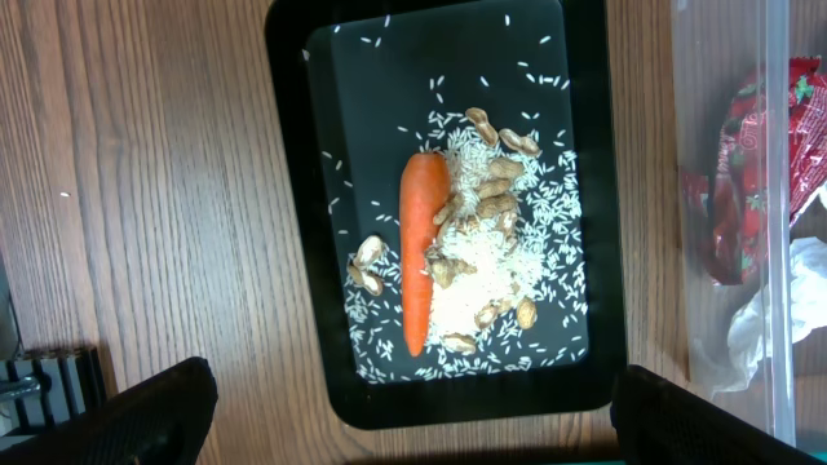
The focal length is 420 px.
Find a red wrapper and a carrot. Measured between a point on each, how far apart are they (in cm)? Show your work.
Red wrapper: pixel (725, 194), depth ≈ 24.1 cm
Carrot: pixel (427, 178), depth ≈ 25.4 cm
Gap across the image ≈ 17.3 cm
Depth gap = 25.4 − 24.1 = 1.3 cm
Total distance = √(gap across the image² + depth gap²) = √(17.3² + 1.3²) = 17.3 cm
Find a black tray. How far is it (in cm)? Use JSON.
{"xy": [566, 388], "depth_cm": 29.0}
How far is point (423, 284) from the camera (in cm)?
27.1
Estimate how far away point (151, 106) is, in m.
0.284
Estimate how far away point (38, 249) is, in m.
0.305
